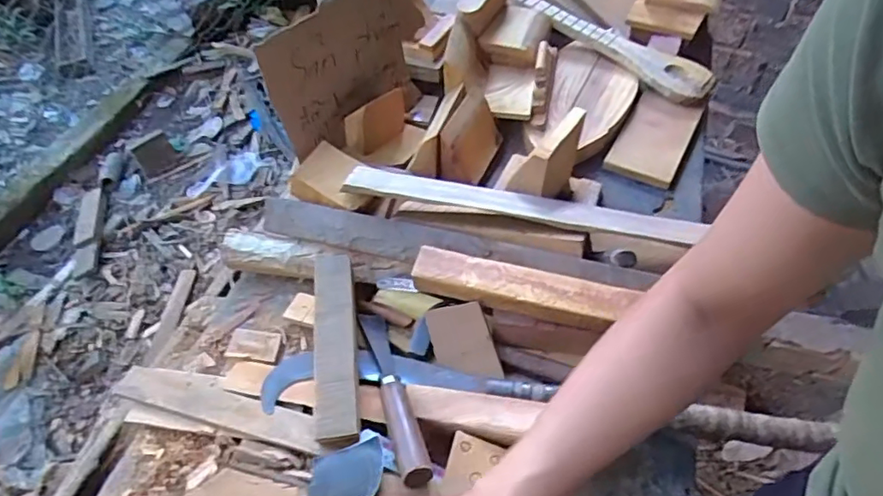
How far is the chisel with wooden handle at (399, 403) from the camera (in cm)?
67.3
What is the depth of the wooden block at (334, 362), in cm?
71.2
